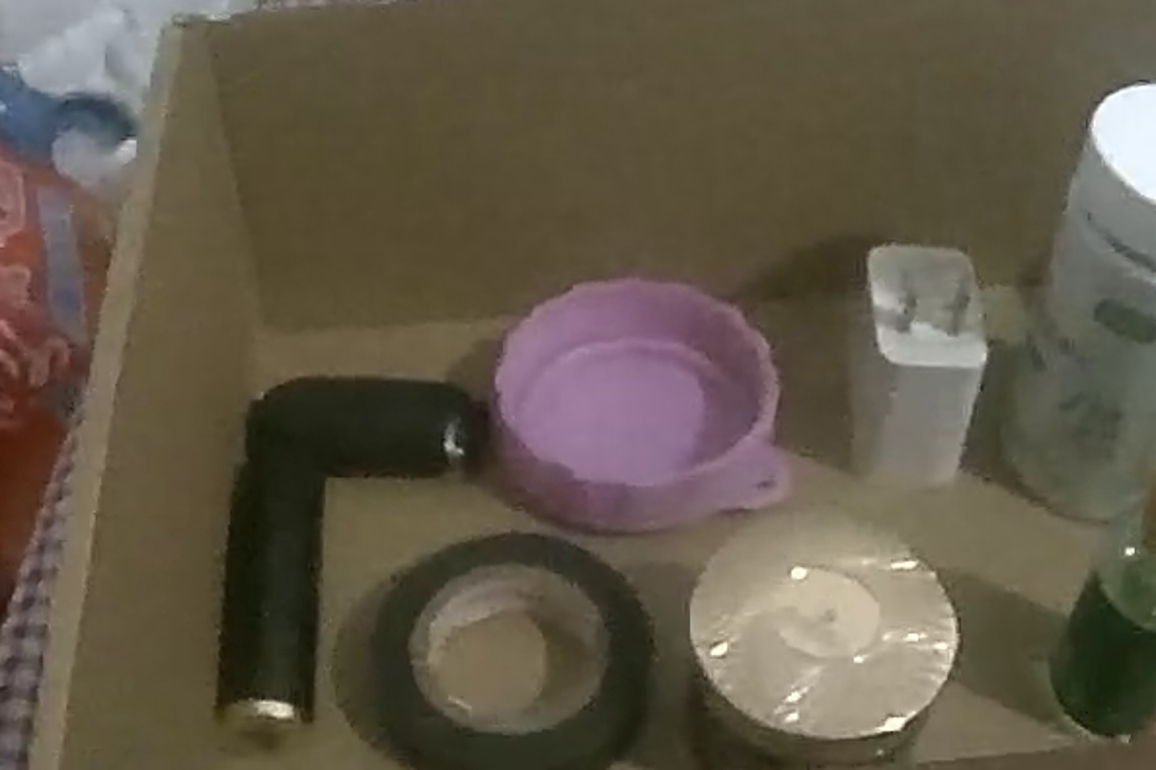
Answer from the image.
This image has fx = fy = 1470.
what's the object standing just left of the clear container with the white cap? a white plug-in charger
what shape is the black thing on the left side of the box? L-shaped, bent at a right angle
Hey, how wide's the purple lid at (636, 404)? 7.2cm
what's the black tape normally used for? It's used for wrapping, sealing or insulating things such as wires.
